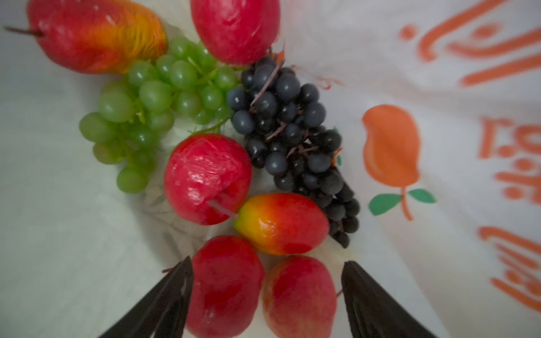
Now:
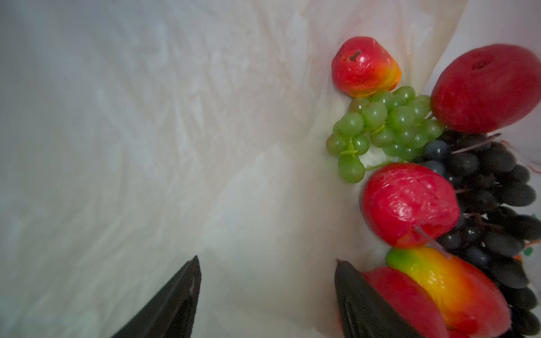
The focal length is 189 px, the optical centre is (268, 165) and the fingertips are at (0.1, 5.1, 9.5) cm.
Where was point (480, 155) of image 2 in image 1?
[273, 89]
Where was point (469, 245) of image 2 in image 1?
[304, 174]
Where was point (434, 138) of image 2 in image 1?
[234, 87]
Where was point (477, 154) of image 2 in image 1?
[271, 90]
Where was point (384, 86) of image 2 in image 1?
[142, 51]
